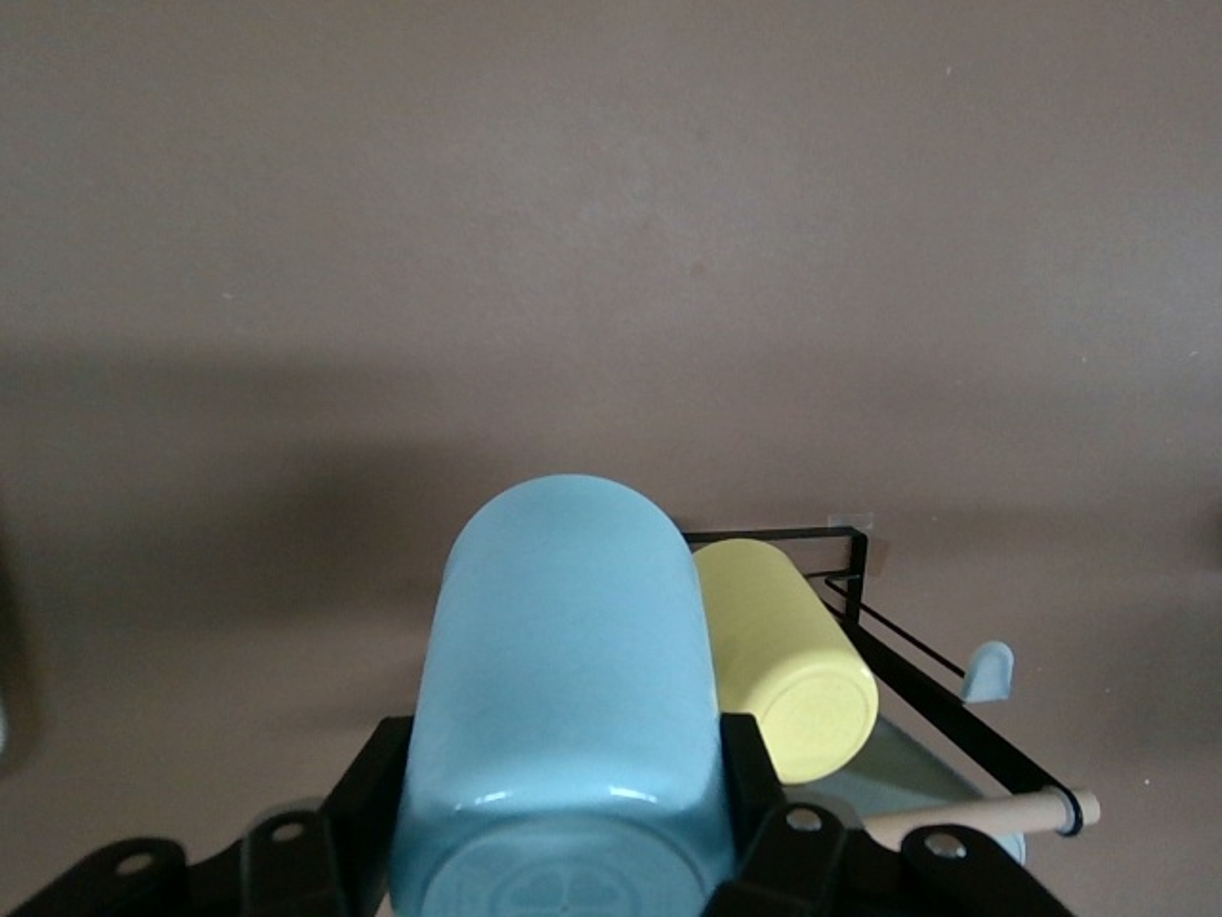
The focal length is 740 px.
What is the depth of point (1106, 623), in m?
0.52
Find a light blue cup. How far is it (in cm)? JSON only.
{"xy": [566, 793], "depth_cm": 10.7}
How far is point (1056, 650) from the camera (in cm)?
51.8
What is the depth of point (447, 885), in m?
0.11
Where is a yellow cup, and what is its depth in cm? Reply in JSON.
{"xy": [787, 663], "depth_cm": 27.9}
